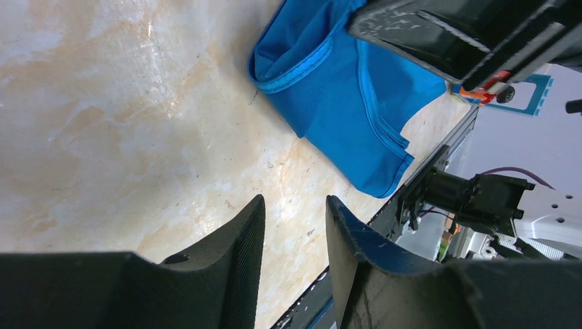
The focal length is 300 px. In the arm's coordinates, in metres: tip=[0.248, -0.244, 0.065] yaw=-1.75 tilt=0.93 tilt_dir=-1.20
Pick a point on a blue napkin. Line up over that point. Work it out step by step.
Blue napkin: pixel (346, 90)
Going straight down, the gripper lands at: (230, 171)
Error right in the picture: about 0.112 m
Error up in the picture: about 0.033 m
Picture right, in the arm's axes = (cos(yaw), sin(yaw)) = (cos(-1.75), sin(-1.75)) = (-0.178, -0.984)
Picture up, in the arm's axes = (-sin(yaw), cos(yaw)) = (0.984, -0.178)
Move = error right * picture right + error up * picture up = 0.112 * (-0.178, -0.984) + 0.033 * (0.984, -0.178) = (0.013, -0.116) m
New position = tip + move = (0.248, -0.244) + (0.013, -0.116) = (0.261, -0.360) m
Distance to move = sqrt(0.013^2 + (-0.116)^2) = 0.117 m
Lined up already (within 0.02 m)? 0.117 >= 0.02, so no
